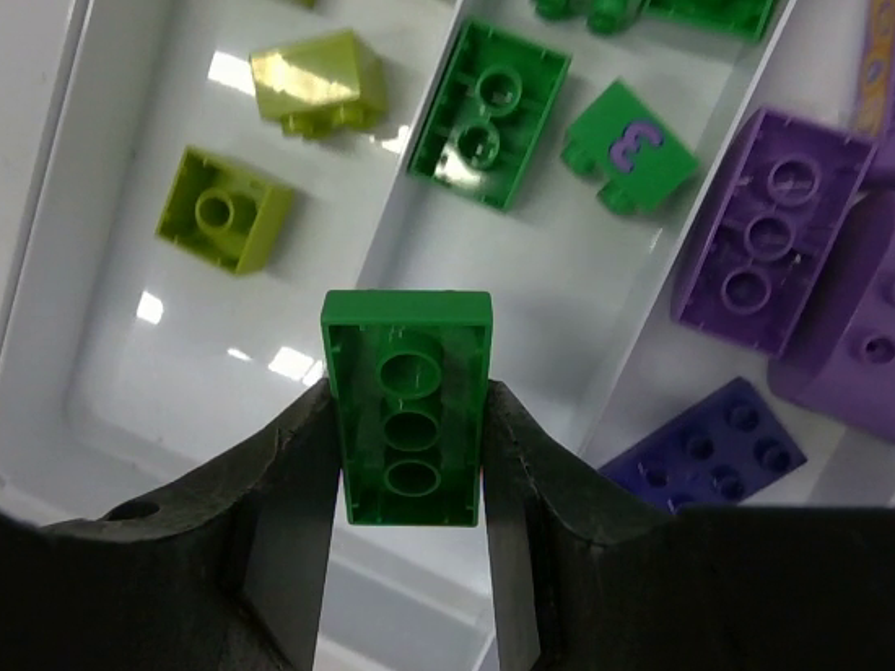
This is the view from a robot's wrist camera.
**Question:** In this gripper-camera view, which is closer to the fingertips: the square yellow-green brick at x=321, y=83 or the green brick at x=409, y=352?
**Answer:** The green brick

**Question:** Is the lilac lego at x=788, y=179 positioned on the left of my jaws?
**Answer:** No

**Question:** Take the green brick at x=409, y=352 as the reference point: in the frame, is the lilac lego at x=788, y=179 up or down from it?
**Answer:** Up

